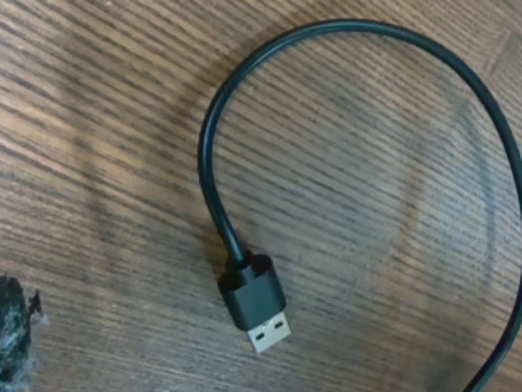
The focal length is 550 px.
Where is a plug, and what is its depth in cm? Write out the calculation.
Position in the image: (250, 285)
Endpoints: (229, 313), (282, 291)
Span in pixels = sqrt((282 - 229)^2 + (313 - 291)^2) = 57 px
Actual span: about 1.5 cm
Distance = focal length * actual span / span in pixels = 550 * 1.5 / 57 = 14.5 cm
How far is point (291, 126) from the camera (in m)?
0.148
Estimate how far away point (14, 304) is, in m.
0.091
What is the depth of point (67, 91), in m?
0.123
